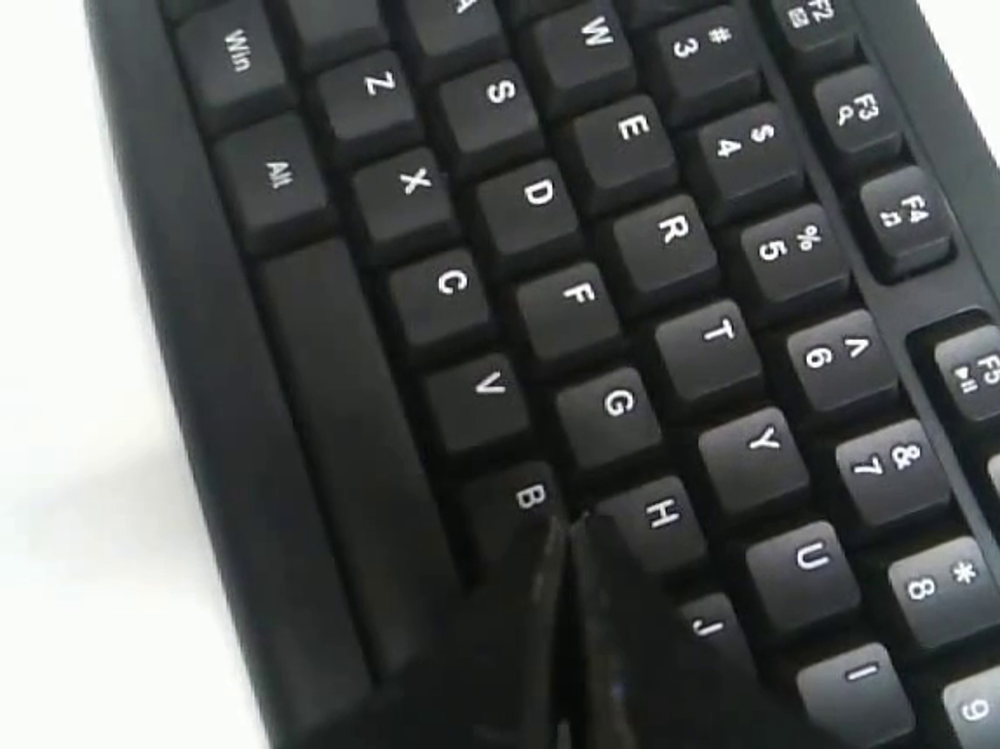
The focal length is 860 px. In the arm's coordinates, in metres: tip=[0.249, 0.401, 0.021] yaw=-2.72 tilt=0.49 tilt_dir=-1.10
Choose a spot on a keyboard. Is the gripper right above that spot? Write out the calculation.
Keyboard: pixel (687, 269)
Where the gripper would land: (566, 608)
Error right in the image ≈ 0.019 m
Error up in the image ≈ 0.055 m
Image right, in the arm's axes = (cos(yaw), sin(yaw)) = (cos(-2.72), sin(-2.72)) = (-0.912, -0.409)
Image up, in the arm's axes = (-sin(yaw), cos(yaw)) = (0.409, -0.912)
Move = error right * image right + error up * image up = 0.019 * (-0.912, -0.409) + 0.055 * (0.409, -0.912) = (0.005, -0.058) m
New position = tip + move = (0.249, 0.401) + (0.005, -0.058) = (0.254, 0.343) m
Length of the move = sqrt(0.005^2 + (-0.058)^2) = 0.058 m
Lined up (within 0.02 m)? 0.058 >= 0.02, so no
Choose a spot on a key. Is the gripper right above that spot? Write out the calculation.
Key: pixel (269, 169)
Where the gripper would land: (566, 608)
Error right in the image ≈ -0.053 m
Error up in the image ≈ 0.073 m
Image right, in the arm's axes = (cos(yaw), sin(yaw)) = (cos(-2.72), sin(-2.72)) = (-0.912, -0.409)
Image up, in the arm's axes = (-sin(yaw), cos(yaw)) = (0.409, -0.912)
Move = error right * image right + error up * image up = -0.053 * (-0.912, -0.409) + 0.073 * (0.409, -0.912) = (0.078, -0.045) m
New position = tip + move = (0.249, 0.401) + (0.078, -0.045) = (0.327, 0.356) m
Length of the move = sqrt(0.078^2 + (-0.045)^2) = 0.090 m
Lined up (within 0.02 m)? 0.090 >= 0.02, so no
